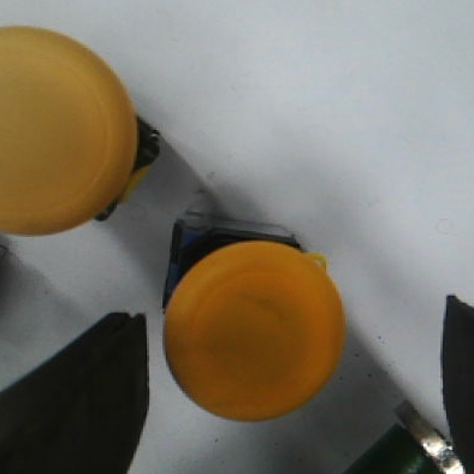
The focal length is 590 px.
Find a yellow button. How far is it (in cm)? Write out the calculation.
Position in the image: (24, 119)
Opposite edges: (25, 28), (25, 233)
Size in the image = 233 − 28 = 205 px
Real size ≈ 3.8 cm
Distance from the camera = focal length × real size ÷ size in the image = 590 × 3.8 ÷ 205 = 10.9 cm
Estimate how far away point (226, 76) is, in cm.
18.9
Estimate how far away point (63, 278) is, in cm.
18.5
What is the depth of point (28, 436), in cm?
7.1
